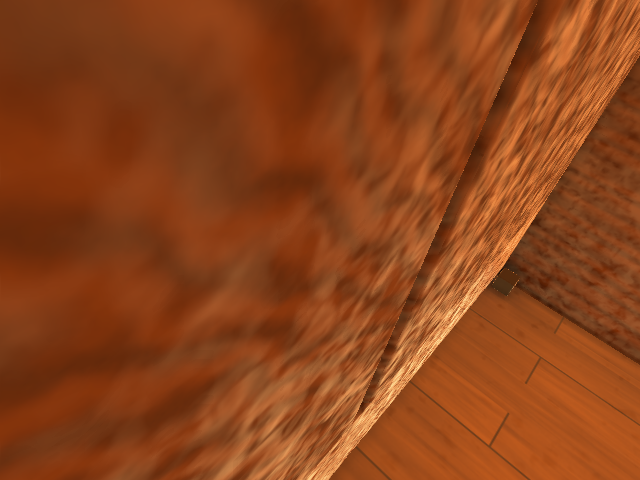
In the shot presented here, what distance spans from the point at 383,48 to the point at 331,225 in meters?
0.08

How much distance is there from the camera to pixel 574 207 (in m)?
1.20

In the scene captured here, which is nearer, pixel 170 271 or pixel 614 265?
pixel 170 271

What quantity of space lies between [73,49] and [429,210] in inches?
10.56

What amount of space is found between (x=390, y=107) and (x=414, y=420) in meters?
1.07

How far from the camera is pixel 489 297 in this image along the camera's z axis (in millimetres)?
1403

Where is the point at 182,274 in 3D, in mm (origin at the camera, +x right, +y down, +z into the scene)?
(-43, 11, 131)

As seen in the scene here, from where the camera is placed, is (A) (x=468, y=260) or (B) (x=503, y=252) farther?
(B) (x=503, y=252)

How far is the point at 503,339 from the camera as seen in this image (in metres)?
1.29

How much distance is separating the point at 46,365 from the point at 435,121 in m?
0.20

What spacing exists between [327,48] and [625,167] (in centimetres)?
123.2

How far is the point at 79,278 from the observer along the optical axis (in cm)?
10.2

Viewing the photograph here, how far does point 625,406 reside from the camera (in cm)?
117.7

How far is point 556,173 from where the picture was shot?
0.97 m

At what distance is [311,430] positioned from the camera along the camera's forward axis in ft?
1.45

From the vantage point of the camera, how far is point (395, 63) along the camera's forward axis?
0.518 feet

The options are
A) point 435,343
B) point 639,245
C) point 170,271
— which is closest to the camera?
point 170,271

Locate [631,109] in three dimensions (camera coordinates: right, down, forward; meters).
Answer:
(0.750, -0.314, 1.002)

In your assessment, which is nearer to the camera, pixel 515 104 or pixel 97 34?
pixel 97 34

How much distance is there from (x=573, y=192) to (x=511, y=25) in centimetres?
113.7

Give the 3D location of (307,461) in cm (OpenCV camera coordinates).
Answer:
(-1.6, 28.6, 53.8)

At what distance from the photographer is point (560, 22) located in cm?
29.7

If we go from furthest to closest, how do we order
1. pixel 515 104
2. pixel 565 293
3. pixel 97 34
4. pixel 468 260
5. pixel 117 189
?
pixel 565 293, pixel 468 260, pixel 515 104, pixel 117 189, pixel 97 34
